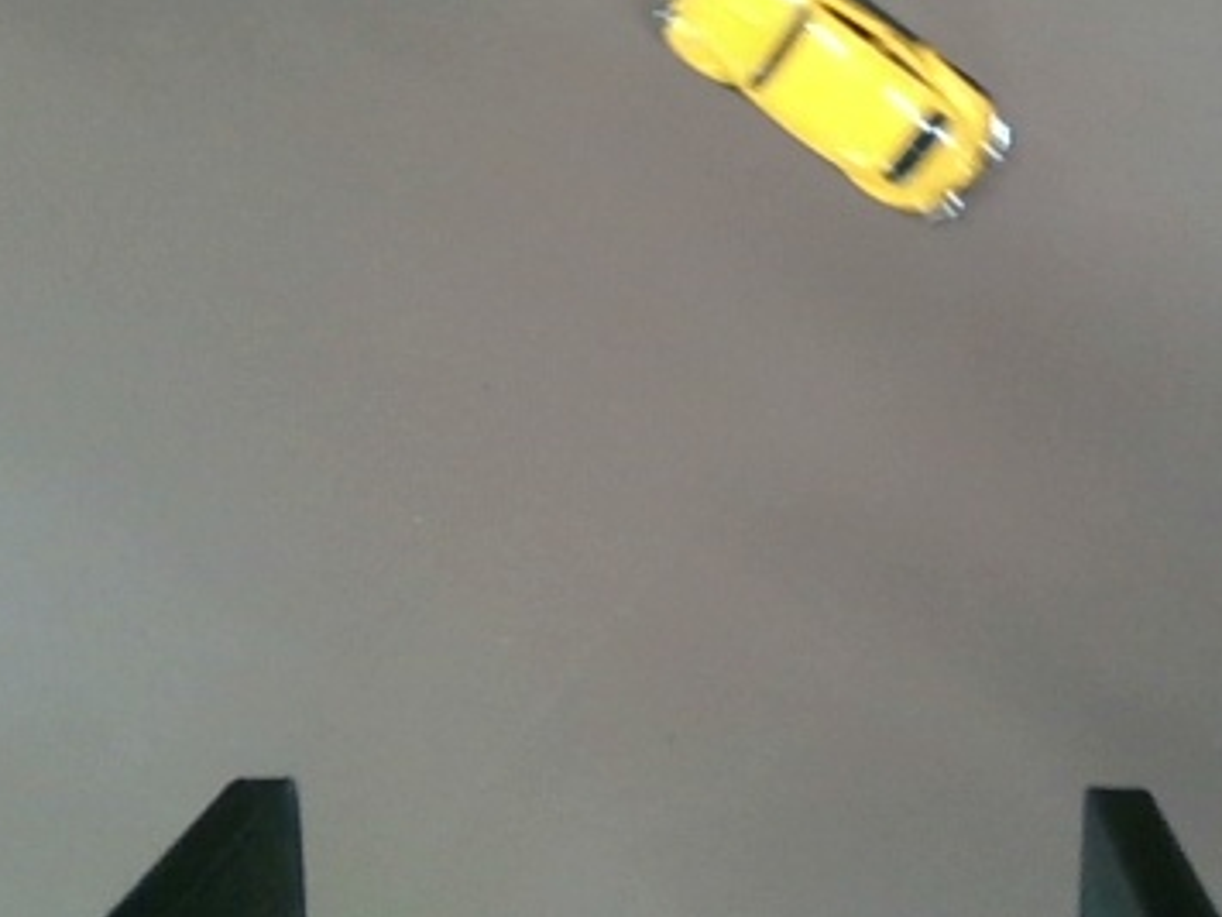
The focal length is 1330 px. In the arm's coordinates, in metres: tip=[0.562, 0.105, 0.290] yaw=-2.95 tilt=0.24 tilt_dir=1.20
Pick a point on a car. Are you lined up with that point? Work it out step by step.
Car: pixel (756, 8)
Going straight down, the gripper lands at: (860, 244)
Offset right in the picture ≈ -0.029 m
Offset up in the picture ≈ 0.077 m
Picture right, in the arm's axes = (cos(yaw), sin(yaw)) = (cos(-2.95), sin(-2.95)) = (-0.982, -0.190)
Picture up, in the arm's axes = (-sin(yaw), cos(yaw)) = (0.190, -0.982)
Move = offset right · picture right + offset up · picture up = -0.029 · (-0.982, -0.190) + 0.077 · (0.190, -0.982) = (0.043, -0.070) m
Goal = tip + move = (0.562, 0.105) + (0.043, -0.070) = (0.605, 0.035) m
Distance to move = √(0.043² + (-0.070)²) = 0.082 m
Lined up (within 0.02 m)? 0.082 ≥ 0.02, so no
